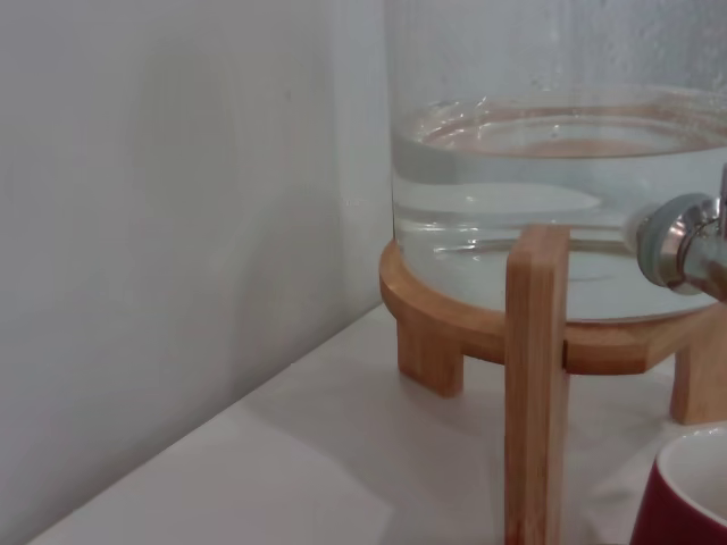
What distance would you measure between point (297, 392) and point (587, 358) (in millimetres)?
198

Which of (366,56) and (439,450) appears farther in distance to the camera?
(366,56)

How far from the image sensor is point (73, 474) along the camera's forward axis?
326 mm

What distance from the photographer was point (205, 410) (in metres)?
0.382

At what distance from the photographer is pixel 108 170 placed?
1.004 ft

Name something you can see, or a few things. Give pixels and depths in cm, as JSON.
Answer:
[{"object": "faucet", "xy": [686, 241], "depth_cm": 21.2}]

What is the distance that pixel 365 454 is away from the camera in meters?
0.336

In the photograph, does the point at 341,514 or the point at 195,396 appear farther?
the point at 195,396

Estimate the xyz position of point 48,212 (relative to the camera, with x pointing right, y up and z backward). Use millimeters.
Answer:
(-127, 26, -289)

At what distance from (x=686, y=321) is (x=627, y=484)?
0.103 metres

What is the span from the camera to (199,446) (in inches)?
13.70

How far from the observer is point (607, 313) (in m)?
0.234

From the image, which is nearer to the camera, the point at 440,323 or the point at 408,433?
the point at 440,323

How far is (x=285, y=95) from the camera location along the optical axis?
1.240 feet

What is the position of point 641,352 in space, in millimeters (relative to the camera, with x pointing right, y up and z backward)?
(91, -25, -224)

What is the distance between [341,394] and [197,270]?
0.104m

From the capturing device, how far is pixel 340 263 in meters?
0.447

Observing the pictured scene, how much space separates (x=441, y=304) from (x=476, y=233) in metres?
0.030
